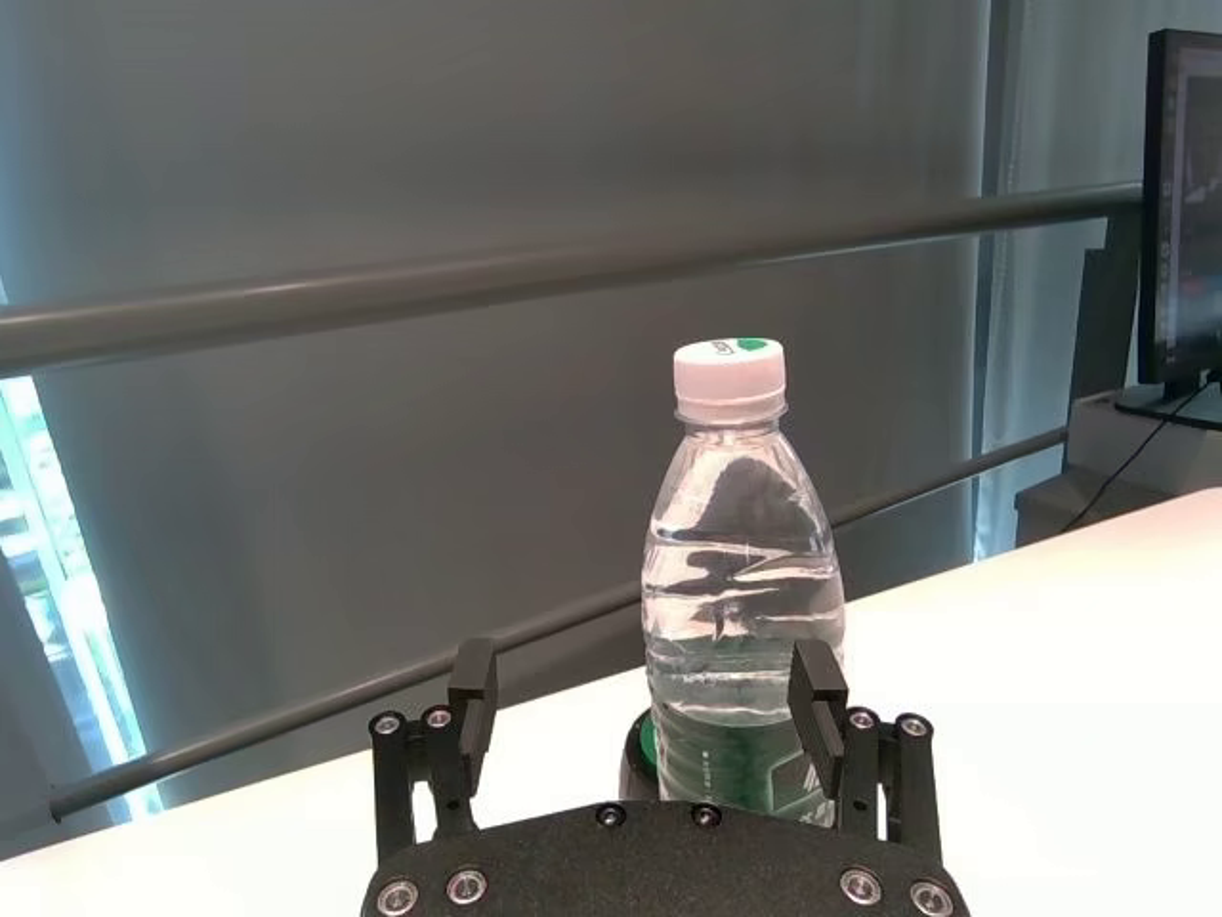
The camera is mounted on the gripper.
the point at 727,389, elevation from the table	219 millimetres.
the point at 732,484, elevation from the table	191 millimetres.
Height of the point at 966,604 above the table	0 millimetres.
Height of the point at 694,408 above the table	213 millimetres.
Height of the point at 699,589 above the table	161 millimetres.
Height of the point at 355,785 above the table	0 millimetres.
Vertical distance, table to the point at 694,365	226 millimetres.
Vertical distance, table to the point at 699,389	219 millimetres.
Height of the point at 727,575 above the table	167 millimetres.
